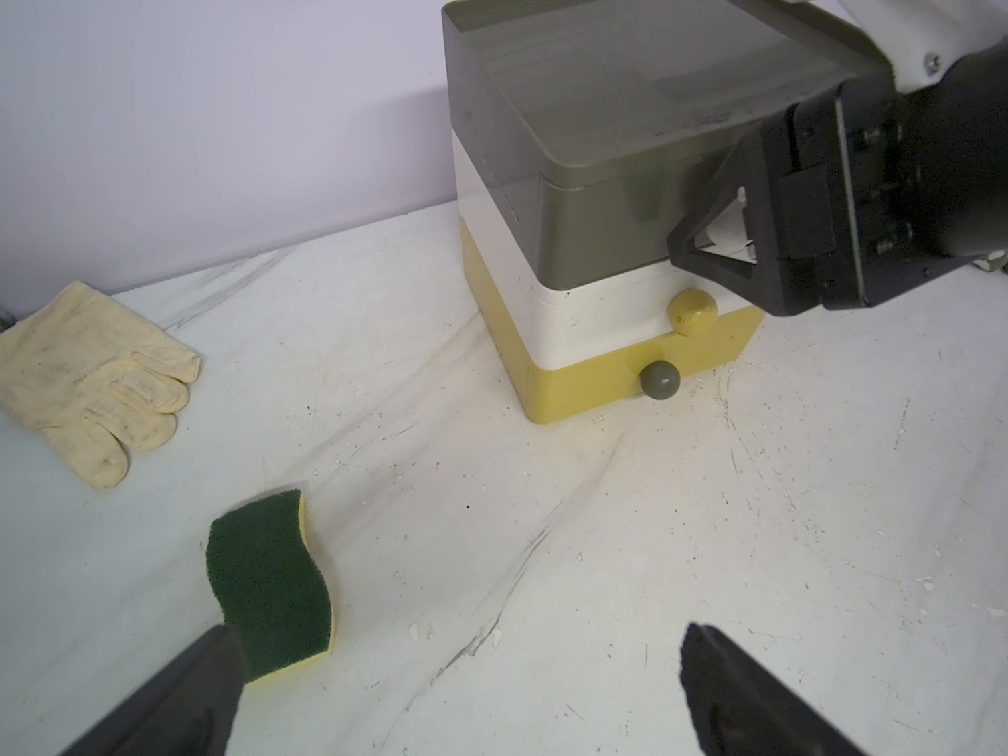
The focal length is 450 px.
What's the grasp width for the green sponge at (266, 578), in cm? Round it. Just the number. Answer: 7
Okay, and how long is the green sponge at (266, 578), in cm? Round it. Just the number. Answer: 11
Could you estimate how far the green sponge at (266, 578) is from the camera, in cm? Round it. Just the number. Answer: 31
